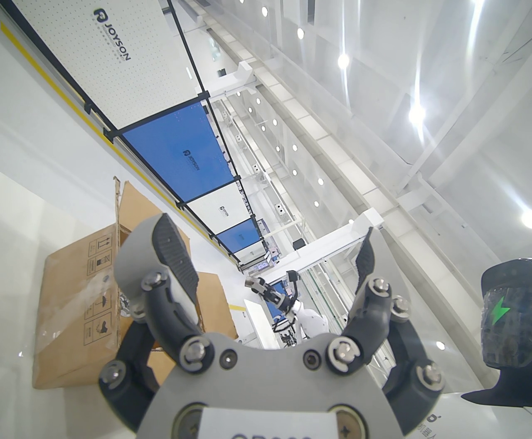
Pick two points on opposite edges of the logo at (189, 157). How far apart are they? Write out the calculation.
Actual span ~ 33.7 cm
Edge pixels: (185, 150), (197, 170)
Span in the image = sqrt((197 - 185)**2 + (170 - 150)**2) = 23 px
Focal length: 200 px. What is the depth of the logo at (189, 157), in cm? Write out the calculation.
Depth = focal length * actual span / span in the image = 200 * 33.7 / 23 = 293.0 cm
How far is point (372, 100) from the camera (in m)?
6.03
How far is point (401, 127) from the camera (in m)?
5.71
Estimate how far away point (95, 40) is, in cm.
145.0
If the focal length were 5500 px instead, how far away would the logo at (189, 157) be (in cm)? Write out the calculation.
Depth = focal length * actual span / span in the image = 5500 * 33.7 / 23 = 8058.7 cm
